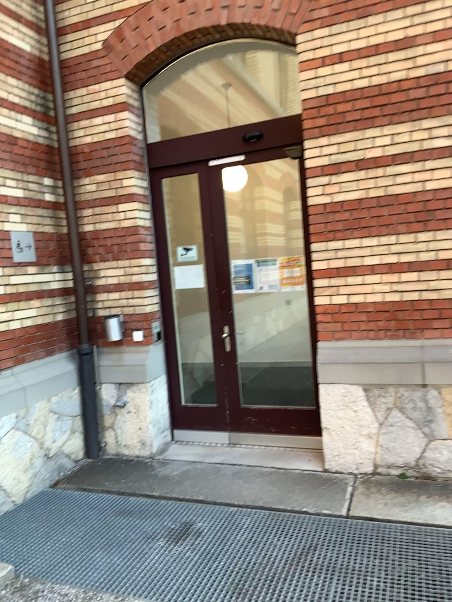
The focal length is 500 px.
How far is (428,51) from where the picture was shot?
3.46 metres

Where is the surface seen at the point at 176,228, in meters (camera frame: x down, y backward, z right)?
(-0.62, -4.68, -0.45)

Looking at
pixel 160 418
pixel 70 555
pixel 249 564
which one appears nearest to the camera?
pixel 249 564

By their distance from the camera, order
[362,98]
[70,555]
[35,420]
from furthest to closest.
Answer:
[35,420]
[362,98]
[70,555]

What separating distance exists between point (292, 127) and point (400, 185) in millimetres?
1052

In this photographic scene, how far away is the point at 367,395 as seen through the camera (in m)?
3.73

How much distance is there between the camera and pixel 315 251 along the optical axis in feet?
12.7

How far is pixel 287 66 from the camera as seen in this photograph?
495 cm

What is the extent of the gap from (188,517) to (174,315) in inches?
76.5

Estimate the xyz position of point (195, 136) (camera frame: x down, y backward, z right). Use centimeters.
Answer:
(-143, -453, -27)

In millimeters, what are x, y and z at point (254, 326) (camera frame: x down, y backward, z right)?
(289, -4438, 260)

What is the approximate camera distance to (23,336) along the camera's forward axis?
13.3 feet

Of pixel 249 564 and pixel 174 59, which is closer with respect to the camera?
pixel 249 564

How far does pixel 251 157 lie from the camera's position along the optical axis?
4.27m

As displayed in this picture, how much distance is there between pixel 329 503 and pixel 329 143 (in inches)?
101

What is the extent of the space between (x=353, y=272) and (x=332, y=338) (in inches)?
21.0

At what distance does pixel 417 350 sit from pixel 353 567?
1.53m

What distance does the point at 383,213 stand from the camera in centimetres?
366

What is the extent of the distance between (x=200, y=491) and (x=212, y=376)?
1171mm

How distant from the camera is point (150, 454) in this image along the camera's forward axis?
4457 mm

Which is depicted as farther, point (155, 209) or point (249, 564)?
point (155, 209)

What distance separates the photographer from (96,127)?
14.6ft
